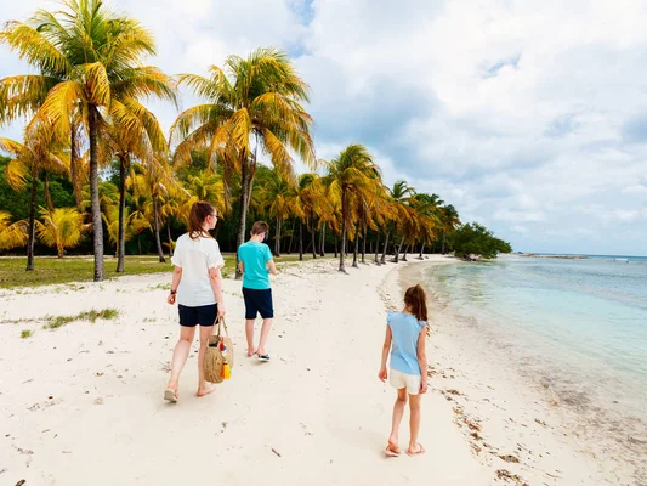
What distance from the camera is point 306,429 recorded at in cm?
326

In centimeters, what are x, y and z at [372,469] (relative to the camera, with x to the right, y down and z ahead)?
(41, 192, 280)

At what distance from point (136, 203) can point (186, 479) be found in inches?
1140

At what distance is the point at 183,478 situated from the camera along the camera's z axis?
7.94 ft

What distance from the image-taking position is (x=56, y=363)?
13.0 feet

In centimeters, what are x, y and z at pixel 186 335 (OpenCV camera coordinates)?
(-142, 96, 337)

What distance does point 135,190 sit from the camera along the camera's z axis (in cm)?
2361

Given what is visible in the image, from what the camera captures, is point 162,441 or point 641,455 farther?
point 641,455

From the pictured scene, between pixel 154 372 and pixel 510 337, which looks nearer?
pixel 154 372

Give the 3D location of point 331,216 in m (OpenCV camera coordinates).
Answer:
(0.78, -2.44, 30.97)

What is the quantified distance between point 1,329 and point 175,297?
11.7 ft

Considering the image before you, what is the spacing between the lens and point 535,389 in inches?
231

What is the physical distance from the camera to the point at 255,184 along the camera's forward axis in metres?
39.1

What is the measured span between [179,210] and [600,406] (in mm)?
25854

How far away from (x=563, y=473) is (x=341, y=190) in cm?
2079

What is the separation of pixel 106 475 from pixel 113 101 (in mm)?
10977

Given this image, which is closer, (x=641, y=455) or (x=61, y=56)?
(x=641, y=455)

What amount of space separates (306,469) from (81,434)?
192 centimetres

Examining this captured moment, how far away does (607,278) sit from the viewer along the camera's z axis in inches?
1403

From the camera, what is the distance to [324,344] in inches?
241

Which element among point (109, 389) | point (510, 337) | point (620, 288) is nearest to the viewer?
point (109, 389)

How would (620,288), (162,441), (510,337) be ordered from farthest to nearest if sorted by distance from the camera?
(620,288)
(510,337)
(162,441)

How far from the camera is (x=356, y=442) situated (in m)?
3.14
